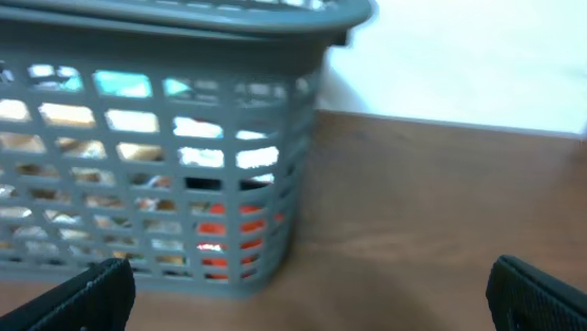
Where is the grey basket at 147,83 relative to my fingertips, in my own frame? left by 8.5 cm, up by 3.5 cm, forward by 10.5 cm
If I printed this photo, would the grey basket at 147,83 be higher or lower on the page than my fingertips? higher
